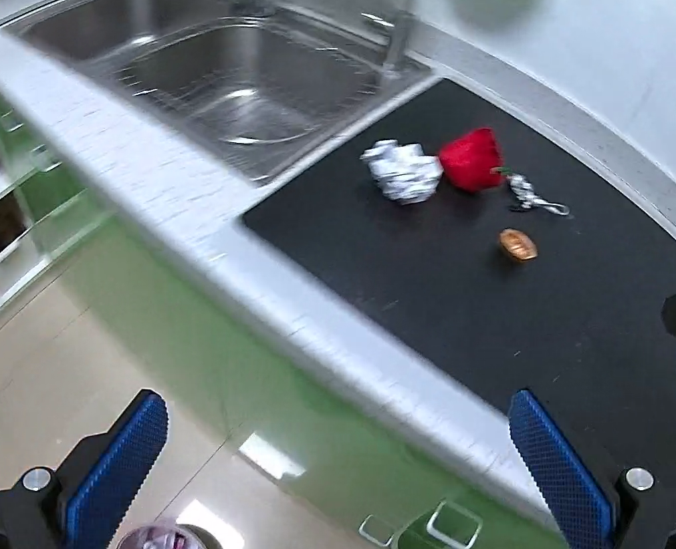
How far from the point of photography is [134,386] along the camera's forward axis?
1003 millimetres

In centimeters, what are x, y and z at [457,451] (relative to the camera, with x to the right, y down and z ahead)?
(8.3, 12.3, 25.7)

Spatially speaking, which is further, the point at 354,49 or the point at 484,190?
the point at 354,49

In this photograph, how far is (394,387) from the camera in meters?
0.27

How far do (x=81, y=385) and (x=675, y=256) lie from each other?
1.37 metres

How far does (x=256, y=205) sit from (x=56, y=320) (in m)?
1.08

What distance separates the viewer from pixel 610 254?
16.31 inches

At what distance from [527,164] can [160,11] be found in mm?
849

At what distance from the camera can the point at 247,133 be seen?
2.074 feet

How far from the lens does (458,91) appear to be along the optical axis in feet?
1.83

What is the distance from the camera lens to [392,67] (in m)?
0.56

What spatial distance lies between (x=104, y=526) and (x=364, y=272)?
10.72 inches

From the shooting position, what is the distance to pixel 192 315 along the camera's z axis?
0.42 meters

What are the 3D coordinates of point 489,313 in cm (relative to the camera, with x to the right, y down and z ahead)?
(12.6, 3.2, 32.5)

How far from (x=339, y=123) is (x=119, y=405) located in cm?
94.9

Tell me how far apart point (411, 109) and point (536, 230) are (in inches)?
8.70

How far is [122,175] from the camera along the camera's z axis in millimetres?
336

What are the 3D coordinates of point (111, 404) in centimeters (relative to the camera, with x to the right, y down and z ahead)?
(-61.4, 35.3, 95.6)

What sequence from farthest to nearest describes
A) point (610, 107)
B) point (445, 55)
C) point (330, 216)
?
point (445, 55) → point (610, 107) → point (330, 216)

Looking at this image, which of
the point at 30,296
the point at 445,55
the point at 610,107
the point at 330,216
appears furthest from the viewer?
the point at 30,296

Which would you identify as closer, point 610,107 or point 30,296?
point 610,107

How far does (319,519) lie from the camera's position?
903 mm

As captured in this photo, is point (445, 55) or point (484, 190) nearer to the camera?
point (484, 190)
